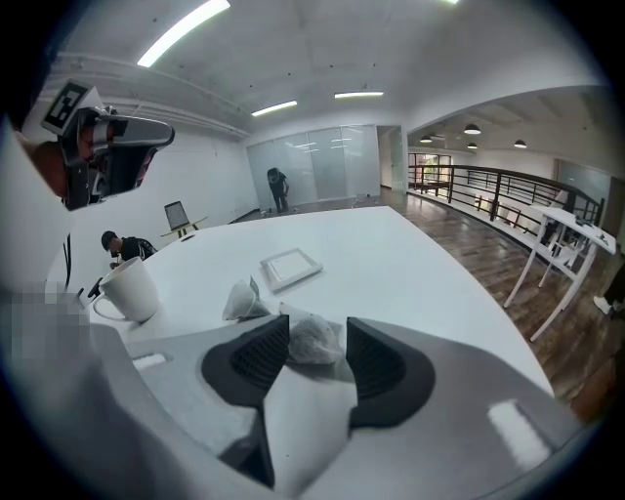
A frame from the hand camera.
i need the depth for pixel x=377, y=153
(in feet) Use a full sentence.
The distance from the camera to pixel x=377, y=153 is 12.5ft.

Point to a white table.
x=421, y=264

Estimate how far from the lens pixel x=217, y=192 is. (in feet) Use a full sentence.
The depth of pixel x=217, y=192 is 10.3ft.

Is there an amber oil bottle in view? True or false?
False

